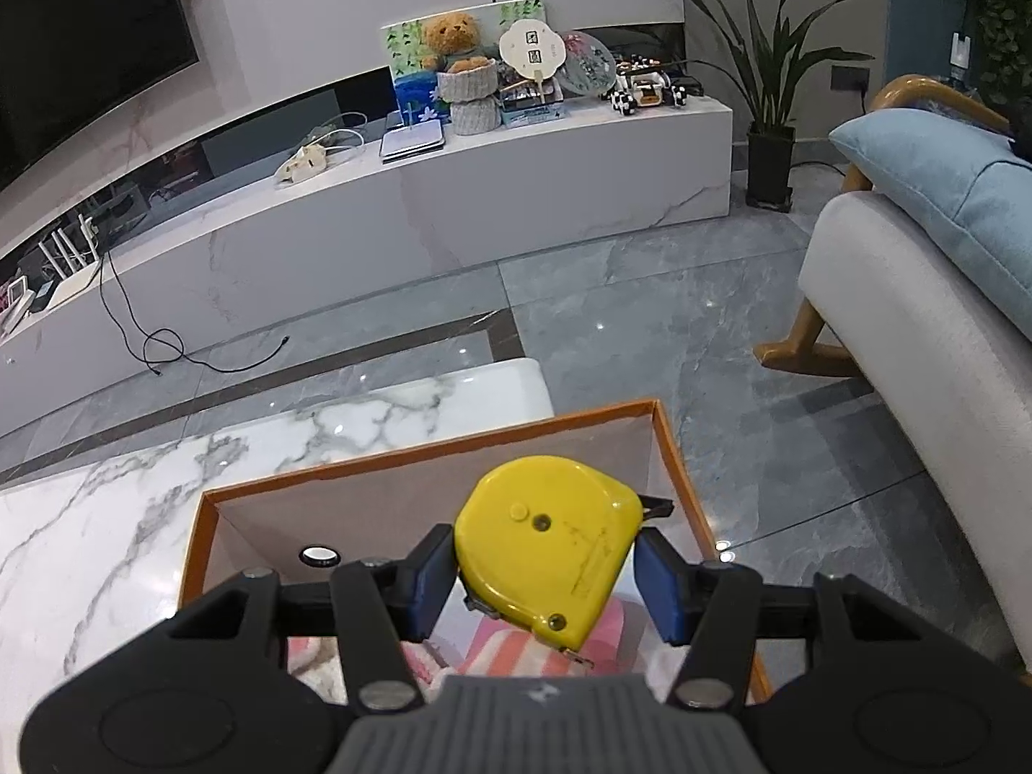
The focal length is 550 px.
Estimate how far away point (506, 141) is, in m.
1.056
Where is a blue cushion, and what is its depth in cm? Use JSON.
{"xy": [975, 199], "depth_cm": 34.0}
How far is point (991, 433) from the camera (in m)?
0.357
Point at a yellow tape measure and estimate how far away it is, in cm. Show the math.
Position in the image: (542, 537)
Edges: (502, 616), (581, 464)
Size in pixels = sqrt((581 - 502)^2 + (616 - 464)^2) = 171 px
True size ≈ 4.1 cm
Depth = focal length * true size / size in pixels = 550 * 4.1 / 171 = 13.2 cm
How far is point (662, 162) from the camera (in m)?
1.161
